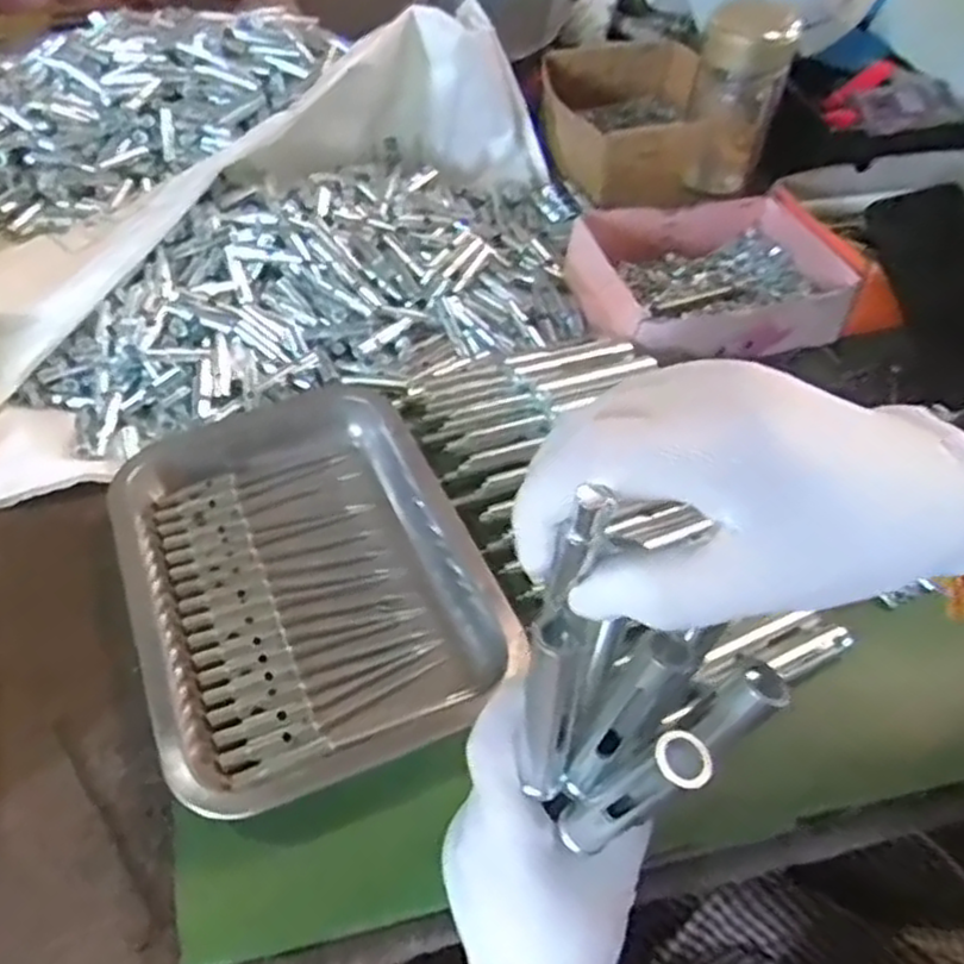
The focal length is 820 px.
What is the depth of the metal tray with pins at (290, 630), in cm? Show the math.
Endpoints: (155, 739), (506, 599)
Physical size ≈ 22.5 cm
Size in the image = sqrt((506 - 155)^2 + (739 - 599)^2) = 378 px
Distance from the camera = focal length * physical size / size in the image = 820 * 22.5 / 378 = 48.8 cm
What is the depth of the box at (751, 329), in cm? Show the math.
Endpoints: (574, 299), (875, 264)
Physical size ≈ 23.2 cm
Size in the image = sqrt((875 - 574)^2 + (299 - 264)^2) = 303 px
Distance from the camera = focal length * physical size / size in the image = 820 * 23.2 / 303 = 62.8 cm
